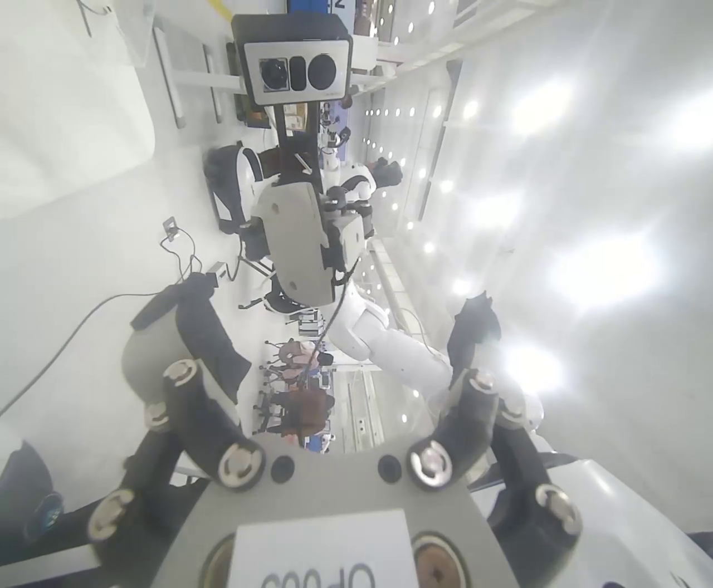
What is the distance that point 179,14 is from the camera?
152.2 cm

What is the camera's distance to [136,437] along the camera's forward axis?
1237mm

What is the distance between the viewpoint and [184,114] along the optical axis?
5.195 ft

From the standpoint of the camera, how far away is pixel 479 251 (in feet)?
15.560

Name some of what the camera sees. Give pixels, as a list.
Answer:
- zip tie [327,333]

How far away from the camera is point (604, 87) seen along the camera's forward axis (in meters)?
2.993

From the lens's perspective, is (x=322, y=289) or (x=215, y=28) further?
(x=215, y=28)

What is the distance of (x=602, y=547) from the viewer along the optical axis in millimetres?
227

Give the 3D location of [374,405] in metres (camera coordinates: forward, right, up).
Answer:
(5.988, 0.751, -2.742)

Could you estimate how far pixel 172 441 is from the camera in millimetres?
73

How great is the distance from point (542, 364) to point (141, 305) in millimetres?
4962

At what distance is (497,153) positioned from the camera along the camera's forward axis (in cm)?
428.9

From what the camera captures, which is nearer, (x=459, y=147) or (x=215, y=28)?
(x=215, y=28)

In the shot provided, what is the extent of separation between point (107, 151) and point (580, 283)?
4.570m

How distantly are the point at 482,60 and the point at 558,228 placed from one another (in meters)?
3.441

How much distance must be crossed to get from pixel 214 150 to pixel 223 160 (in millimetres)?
288

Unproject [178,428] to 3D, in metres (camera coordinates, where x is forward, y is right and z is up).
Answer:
(0.068, -0.045, -0.037)

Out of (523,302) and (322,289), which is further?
(523,302)
